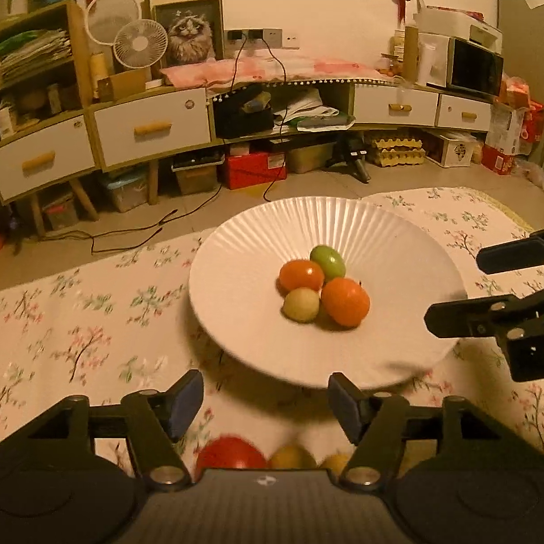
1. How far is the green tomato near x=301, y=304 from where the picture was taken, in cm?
23.9
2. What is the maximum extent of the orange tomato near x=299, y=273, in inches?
1.4
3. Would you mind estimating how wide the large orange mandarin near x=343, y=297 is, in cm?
3.6
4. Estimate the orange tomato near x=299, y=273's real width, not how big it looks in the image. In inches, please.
0.9
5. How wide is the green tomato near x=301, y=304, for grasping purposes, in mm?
26
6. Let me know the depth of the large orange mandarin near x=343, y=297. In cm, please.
22.8
